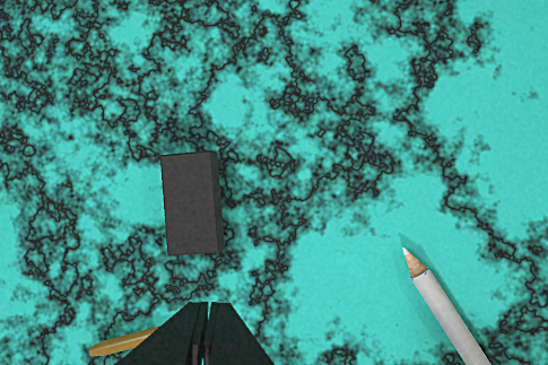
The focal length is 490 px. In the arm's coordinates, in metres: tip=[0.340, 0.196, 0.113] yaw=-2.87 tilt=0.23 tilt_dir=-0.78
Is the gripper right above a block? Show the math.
Block: pixel (192, 203)
Where the gripper would land: (256, 253)
Error right in the image: about -0.031 m
Error up in the image: about 0.026 m
Image right, in the arm's axes = (cos(yaw), sin(yaw)) = (cos(-2.87), sin(-2.87)) = (-0.963, -0.268)
Image up, in the arm's axes = (-sin(yaw), cos(yaw)) = (0.268, -0.963)
Move = error right * image right + error up * image up = -0.031 * (-0.963, -0.268) + 0.026 * (0.268, -0.963) = (0.037, -0.017) m
Target = tip + move = (0.340, 0.196) + (0.037, -0.017) = (0.377, 0.179) m
Length of the move = sqrt(0.037^2 + (-0.017)^2) = 0.041 m
Lined up (within 0.02 m)? 0.041 >= 0.02, so no
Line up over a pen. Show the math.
Pen: pixel (468, 348)
Where the gripper would land: (256, 253)
Error right in the image: about 0.105 m
Error up in the image: about -0.040 m
Image right, in the arm's axes = (cos(yaw), sin(yaw)) = (cos(-2.87), sin(-2.87)) = (-0.963, -0.268)
Image up, in the arm's axes = (-sin(yaw), cos(yaw)) = (0.268, -0.963)
Move = error right * image right + error up * image up = 0.105 * (-0.963, -0.268) + (-0.040) * (0.268, -0.963) = (-0.112, 0.010) m
Target = tip + move = (0.340, 0.196) + (-0.112, 0.010) = (0.228, 0.206) m
Length of the move = sqrt((-0.112)^2 + 0.010^2) = 0.112 m
Already lined up (within 0.02 m)? 0.112 >= 0.02, so no
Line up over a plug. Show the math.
Plug: pixel (120, 342)
Where the gripper would land: (256, 253)
Error right in the image: about -0.068 m
Error up in the image: about -0.047 m
Image right, in the arm's axes = (cos(yaw), sin(yaw)) = (cos(-2.87), sin(-2.87)) = (-0.963, -0.268)
Image up, in the arm's axes = (-sin(yaw), cos(yaw)) = (0.268, -0.963)
Move = error right * image right + error up * image up = -0.068 * (-0.963, -0.268) + (-0.047) * (0.268, -0.963) = (0.053, 0.063) m
Target = tip + move = (0.340, 0.196) + (0.053, 0.063) = (0.393, 0.259) m
Length of the move = sqrt(0.053^2 + 0.063^2) = 0.082 m
Already lined up (within 0.02 m)? 0.082 >= 0.02, so no
